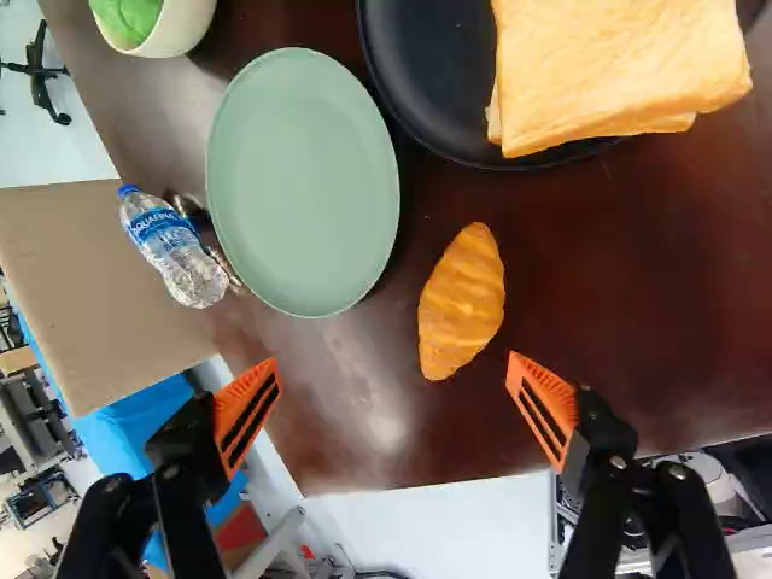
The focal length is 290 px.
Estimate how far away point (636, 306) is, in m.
0.206
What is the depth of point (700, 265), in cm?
18.4
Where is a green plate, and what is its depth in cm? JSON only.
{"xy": [303, 181], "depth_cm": 29.9}
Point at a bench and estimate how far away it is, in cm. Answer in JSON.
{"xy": [615, 291], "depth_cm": 20.9}
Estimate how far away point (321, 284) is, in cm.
32.2
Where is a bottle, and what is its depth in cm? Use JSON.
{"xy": [175, 252], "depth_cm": 35.7}
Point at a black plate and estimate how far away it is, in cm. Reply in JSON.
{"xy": [433, 85], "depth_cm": 21.9}
